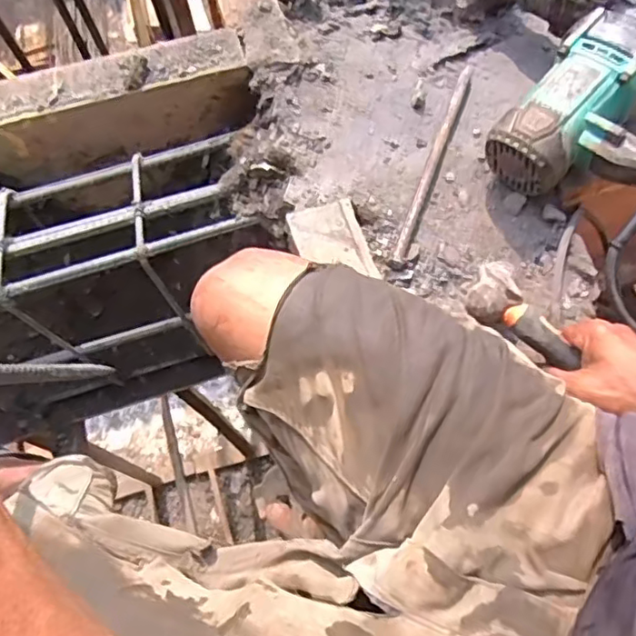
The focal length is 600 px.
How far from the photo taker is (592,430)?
0.415m

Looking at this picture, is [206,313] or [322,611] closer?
[322,611]

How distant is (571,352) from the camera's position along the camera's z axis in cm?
50.1

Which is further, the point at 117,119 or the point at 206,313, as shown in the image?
the point at 117,119

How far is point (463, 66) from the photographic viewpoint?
69.4 centimetres

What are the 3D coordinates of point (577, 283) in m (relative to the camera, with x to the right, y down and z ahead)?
(0.255, -0.034, 0.585)

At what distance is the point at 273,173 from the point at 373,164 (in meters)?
0.110

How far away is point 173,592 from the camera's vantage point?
38.7 cm

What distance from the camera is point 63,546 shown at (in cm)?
38.3

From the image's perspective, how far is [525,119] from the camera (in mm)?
553

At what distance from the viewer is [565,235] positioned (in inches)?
23.25

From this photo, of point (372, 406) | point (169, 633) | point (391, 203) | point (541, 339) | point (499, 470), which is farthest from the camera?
point (391, 203)

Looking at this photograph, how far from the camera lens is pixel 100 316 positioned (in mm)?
887

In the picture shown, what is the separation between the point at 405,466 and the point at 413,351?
0.083m

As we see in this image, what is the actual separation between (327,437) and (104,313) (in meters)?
0.556

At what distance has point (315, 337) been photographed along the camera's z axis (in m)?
0.460

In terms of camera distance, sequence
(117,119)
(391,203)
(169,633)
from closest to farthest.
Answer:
(169,633)
(391,203)
(117,119)

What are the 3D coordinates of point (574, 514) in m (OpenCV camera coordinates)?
(0.158, 0.121, 0.365)

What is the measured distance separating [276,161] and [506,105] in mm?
270

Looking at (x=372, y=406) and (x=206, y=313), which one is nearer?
(x=372, y=406)

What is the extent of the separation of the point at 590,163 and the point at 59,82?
0.581 meters

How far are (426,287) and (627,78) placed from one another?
10.36 inches

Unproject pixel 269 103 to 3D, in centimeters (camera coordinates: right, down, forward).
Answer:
(-5.6, -24.6, 68.1)
